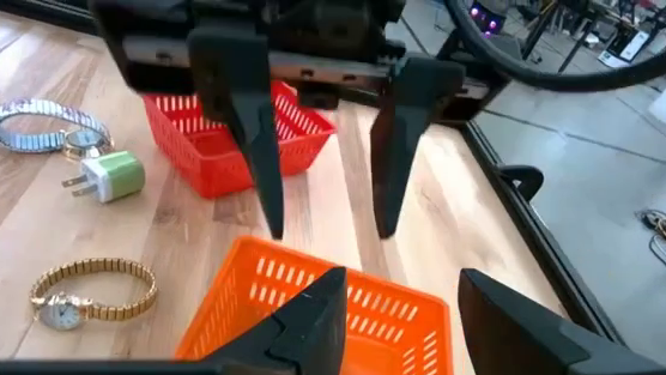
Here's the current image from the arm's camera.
**Tell me the horizontal and vertical moves to align the end effector with the gold watch near (89, 295). I need it in cm. Reply in plain English.**
It needs 19.1 cm left and 7.9 cm down.

**How far must the arm move sideways so the gripper is aligned with the green-and-white plug near (109, 175) (cm)? Reply in plain English.**
Looks like 20.8 cm left.

**Along the direction of approach, how far does the gold watch near (89, 295) lie ahead of the tips (cm)? Reply in plain English.**
12.0 cm more.

**how much to move the arm left or right and up or down so it lines up with the silver watch near (37, 124)
I need it in cm. Reply in plain English.**
27.7 cm left and 1.8 cm up in the gripper's own frame.

